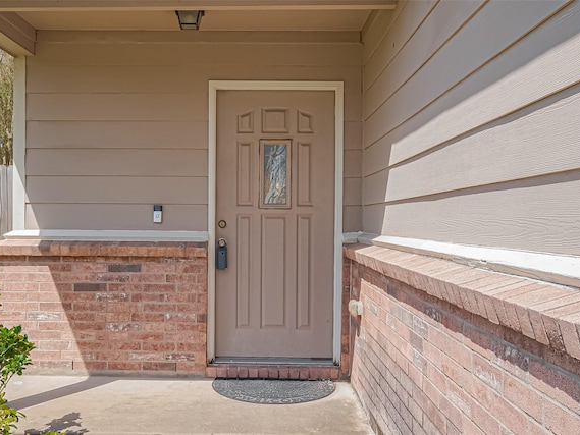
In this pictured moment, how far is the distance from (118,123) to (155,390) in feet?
6.24

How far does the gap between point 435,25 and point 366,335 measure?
1.84 metres

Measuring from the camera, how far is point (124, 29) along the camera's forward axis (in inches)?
141

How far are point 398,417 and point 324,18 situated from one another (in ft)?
8.34

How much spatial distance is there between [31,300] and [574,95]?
142 inches

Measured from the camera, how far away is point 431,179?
2057 millimetres

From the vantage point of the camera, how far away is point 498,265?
1.42 meters

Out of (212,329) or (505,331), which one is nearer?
(505,331)

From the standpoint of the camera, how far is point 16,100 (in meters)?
3.62

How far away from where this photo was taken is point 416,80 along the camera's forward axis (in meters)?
2.29

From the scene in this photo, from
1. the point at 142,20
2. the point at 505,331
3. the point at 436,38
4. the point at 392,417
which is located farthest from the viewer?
the point at 142,20

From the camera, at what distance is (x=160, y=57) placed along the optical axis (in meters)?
3.63

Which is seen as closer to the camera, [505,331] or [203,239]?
[505,331]

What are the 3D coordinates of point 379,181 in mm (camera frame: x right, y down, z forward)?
(546, -217, 3041)

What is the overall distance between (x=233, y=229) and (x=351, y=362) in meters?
1.28

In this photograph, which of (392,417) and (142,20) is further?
(142,20)

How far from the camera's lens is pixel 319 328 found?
371cm

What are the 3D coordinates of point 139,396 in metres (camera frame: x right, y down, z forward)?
(-0.97, 1.16, 3.21)

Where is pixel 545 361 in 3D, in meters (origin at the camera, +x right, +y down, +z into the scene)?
(0.58, 0.33, 1.14)

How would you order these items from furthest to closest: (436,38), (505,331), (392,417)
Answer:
(392,417) > (436,38) > (505,331)

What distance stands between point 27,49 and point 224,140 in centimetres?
151

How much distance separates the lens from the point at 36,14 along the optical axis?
10.8 ft

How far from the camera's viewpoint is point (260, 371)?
3556 mm
